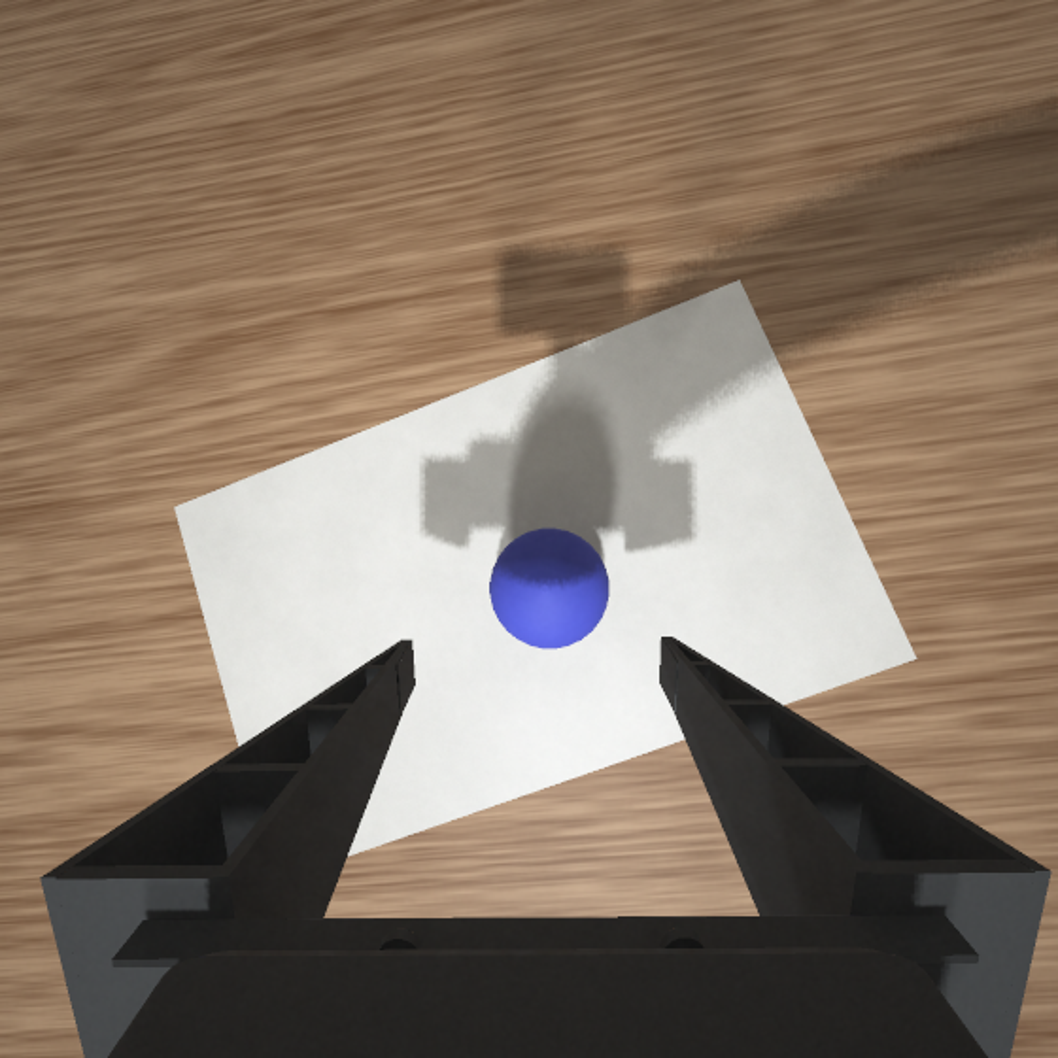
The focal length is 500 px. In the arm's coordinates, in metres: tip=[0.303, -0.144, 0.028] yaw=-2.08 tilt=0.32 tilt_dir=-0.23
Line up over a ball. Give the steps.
Ball: at (548, 588)
Where the gripper would land: (548, 640)
Offset right in the image: about 0.002 m
Offset up in the image: about 0.023 m
Image right, in the arm's axes = (cos(yaw), sin(yaw)) = (cos(-2.08), sin(-2.08)) = (-0.487, -0.873)
Image up, in the arm's axes = (-sin(yaw), cos(yaw)) = (0.873, -0.487)
Move = offset right * image right + offset up * image up = 0.002 * (-0.487, -0.873) + 0.023 * (0.873, -0.487) = (0.019, -0.013) m
Goal = tip + move = (0.303, -0.144) + (0.019, -0.013) = (0.322, -0.157) m
Distance to move = sqrt(0.019^2 + (-0.013)^2) = 0.023 m
Lined up to begin with (within 0.02 m)? 0.023 >= 0.02, so no
